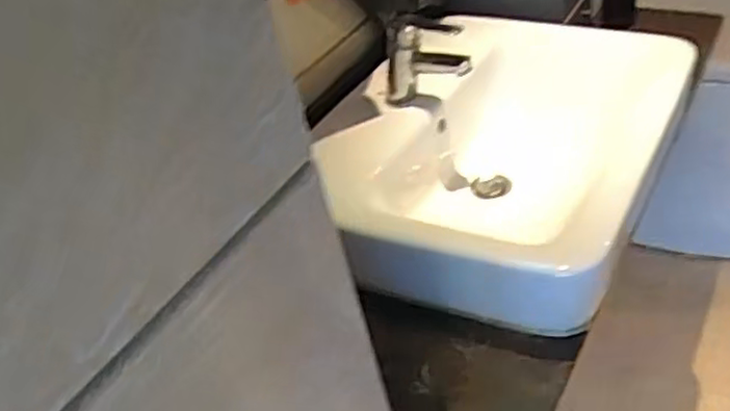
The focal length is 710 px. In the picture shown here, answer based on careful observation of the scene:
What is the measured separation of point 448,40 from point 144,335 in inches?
29.55

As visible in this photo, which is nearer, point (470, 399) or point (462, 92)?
point (470, 399)

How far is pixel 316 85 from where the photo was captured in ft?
3.601

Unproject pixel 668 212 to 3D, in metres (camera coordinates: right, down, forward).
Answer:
(0.699, 0.016, 1.573)

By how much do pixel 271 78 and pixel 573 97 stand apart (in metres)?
0.889

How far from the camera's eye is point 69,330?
218 millimetres

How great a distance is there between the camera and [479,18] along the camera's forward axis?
113.8cm

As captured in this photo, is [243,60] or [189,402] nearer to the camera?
[243,60]

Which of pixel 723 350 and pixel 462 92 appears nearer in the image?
pixel 462 92

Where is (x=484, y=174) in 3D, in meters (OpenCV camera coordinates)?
(0.181, -0.046, 1.059)

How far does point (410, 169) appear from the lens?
1.055 meters

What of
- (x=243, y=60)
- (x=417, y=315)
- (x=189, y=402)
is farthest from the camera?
(x=417, y=315)

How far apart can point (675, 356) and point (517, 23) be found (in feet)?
2.988

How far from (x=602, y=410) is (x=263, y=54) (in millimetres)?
1381

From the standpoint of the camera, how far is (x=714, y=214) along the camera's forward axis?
5.165 ft

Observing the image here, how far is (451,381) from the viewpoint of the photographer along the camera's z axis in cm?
73.3

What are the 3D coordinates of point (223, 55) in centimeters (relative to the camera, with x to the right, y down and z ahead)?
(-4.6, -5.0, 25.2)

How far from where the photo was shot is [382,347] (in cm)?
76.1

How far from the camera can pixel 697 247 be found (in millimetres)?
1644

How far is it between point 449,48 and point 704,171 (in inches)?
33.48

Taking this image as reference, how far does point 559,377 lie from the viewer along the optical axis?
70.4cm

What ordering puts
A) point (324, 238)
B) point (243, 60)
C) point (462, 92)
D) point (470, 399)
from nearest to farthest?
point (243, 60) → point (324, 238) → point (470, 399) → point (462, 92)

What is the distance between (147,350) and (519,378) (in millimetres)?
544
